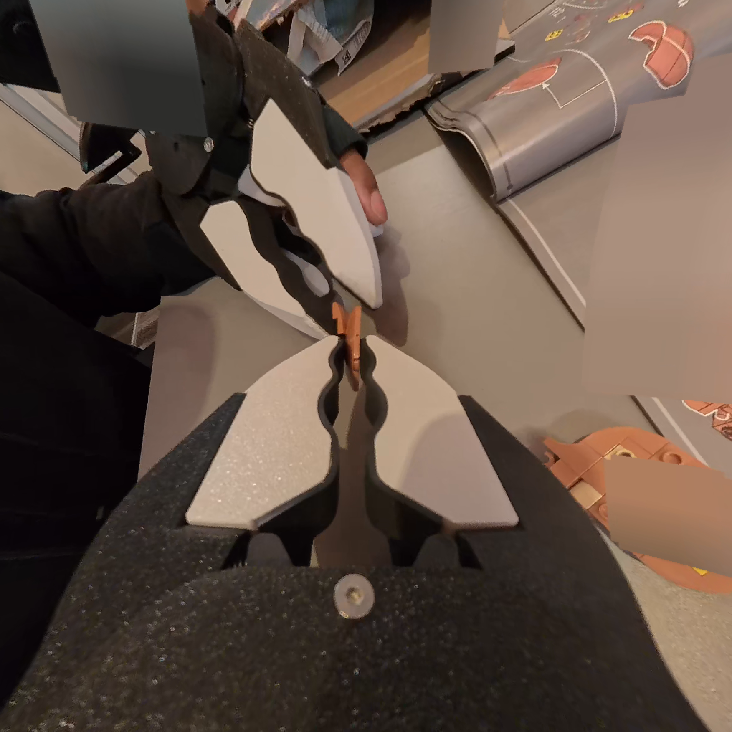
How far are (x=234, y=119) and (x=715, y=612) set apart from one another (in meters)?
0.24

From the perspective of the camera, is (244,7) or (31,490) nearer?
(31,490)

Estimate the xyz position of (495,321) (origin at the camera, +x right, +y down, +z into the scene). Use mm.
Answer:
(65, -22, 173)

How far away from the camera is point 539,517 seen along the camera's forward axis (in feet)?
0.22

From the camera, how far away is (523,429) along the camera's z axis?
14.7cm

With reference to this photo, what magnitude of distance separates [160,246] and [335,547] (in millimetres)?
295

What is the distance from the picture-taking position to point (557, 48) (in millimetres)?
191

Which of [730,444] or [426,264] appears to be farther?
[426,264]

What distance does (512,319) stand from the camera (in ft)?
0.55

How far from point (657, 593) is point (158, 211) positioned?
0.38 meters

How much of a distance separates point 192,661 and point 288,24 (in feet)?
1.59

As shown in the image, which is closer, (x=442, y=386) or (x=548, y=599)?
(x=548, y=599)

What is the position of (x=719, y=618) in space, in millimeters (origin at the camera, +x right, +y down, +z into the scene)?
(104, 75, 103)

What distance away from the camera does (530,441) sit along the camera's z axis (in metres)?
0.14

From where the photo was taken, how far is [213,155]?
15.0cm

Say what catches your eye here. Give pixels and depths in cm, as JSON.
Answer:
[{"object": "open instruction booklet", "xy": [560, 107], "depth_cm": 16.4}]

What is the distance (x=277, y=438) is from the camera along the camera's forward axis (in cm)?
8.0

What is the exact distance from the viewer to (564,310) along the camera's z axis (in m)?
0.16
